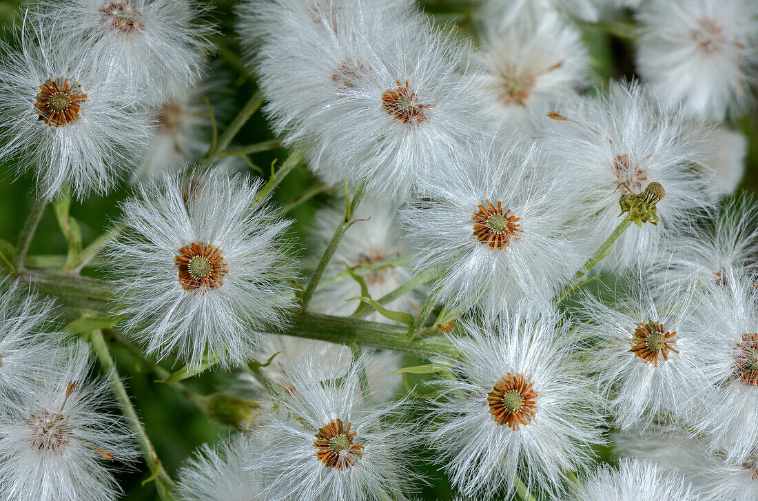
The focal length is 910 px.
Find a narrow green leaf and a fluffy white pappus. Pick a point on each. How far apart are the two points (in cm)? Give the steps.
Narrow green leaf: at (387, 312), depth ≈ 7.9 cm
Fluffy white pappus: at (202, 267), depth ≈ 7.9 cm
Offset in the image plane ≈ 1.7 cm
Depth offset = 7.9 - 7.9 = 0.0 cm
Distance = √(offset in the image plane² + depth offset²) = √(1.7² + 0.0²) = 1.7 cm
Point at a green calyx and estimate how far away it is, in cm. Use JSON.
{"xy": [643, 205], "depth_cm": 7.9}
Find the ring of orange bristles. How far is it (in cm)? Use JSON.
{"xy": [513, 401], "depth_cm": 7.8}
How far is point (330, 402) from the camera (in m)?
0.08
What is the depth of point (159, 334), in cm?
7.9
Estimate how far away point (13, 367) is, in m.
0.08
